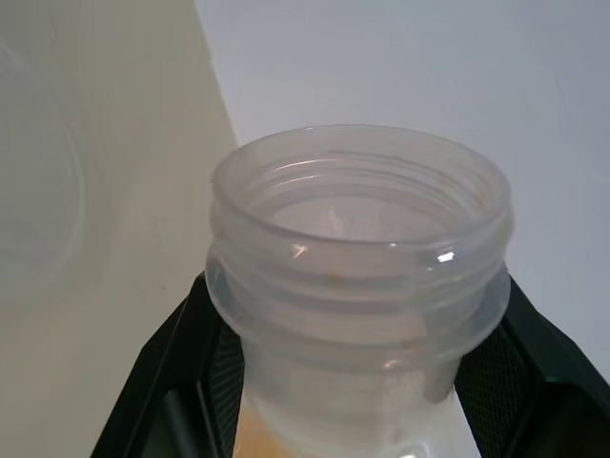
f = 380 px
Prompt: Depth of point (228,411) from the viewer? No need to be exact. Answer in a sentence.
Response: The camera is 3 inches from point (228,411).

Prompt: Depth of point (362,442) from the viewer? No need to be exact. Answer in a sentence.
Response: The camera is 3 inches from point (362,442).

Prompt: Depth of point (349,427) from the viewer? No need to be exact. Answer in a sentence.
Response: The camera is 3 inches from point (349,427).

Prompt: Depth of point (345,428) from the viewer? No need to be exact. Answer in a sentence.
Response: The camera is 3 inches from point (345,428).

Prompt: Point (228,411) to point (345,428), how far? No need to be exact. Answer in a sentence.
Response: That's roughly 1 inch.

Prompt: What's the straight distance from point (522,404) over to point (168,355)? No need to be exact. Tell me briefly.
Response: ~2 inches

